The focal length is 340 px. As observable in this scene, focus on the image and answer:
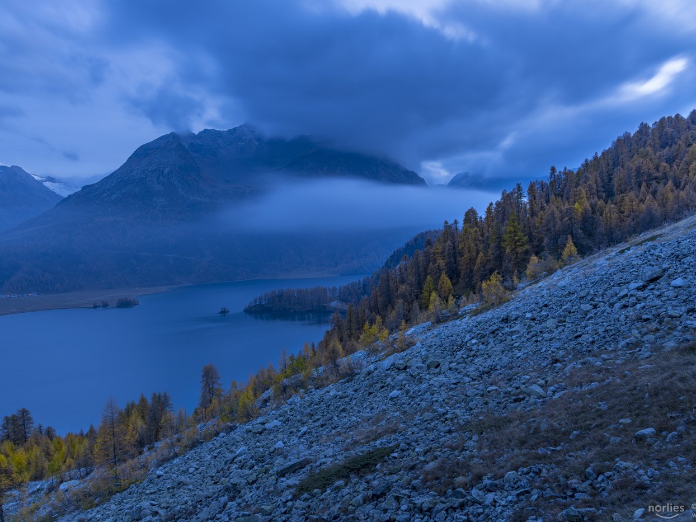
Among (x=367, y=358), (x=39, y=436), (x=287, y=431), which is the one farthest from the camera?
(x=39, y=436)

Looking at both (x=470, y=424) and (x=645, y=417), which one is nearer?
(x=645, y=417)

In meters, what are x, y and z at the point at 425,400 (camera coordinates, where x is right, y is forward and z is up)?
(4.12, 17.82, -7.42)

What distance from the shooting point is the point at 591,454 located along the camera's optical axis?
26.5ft

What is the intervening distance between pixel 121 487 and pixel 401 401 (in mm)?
24442

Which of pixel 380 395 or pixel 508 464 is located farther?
pixel 380 395

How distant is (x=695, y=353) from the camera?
1092 cm

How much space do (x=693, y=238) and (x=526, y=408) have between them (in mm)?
21294

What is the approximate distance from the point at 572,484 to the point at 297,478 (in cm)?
1040

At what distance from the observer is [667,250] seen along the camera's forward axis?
22.7 m

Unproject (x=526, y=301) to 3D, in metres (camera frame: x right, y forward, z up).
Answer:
(15.18, 28.56, -3.52)

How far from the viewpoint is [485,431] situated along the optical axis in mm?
11797

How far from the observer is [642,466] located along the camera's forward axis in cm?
702

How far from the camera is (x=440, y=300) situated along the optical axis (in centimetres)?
5847

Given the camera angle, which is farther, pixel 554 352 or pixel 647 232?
pixel 647 232

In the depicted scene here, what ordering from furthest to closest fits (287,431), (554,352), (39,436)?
(39,436), (287,431), (554,352)

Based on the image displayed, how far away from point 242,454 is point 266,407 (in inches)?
710

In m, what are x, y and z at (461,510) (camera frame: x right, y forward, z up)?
(2.74, 8.12, -6.03)

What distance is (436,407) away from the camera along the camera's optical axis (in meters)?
15.8

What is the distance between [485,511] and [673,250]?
24.4 meters

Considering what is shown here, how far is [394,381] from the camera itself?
23250mm

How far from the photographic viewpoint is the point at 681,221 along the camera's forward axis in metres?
35.2

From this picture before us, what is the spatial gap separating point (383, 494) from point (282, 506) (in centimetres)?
401
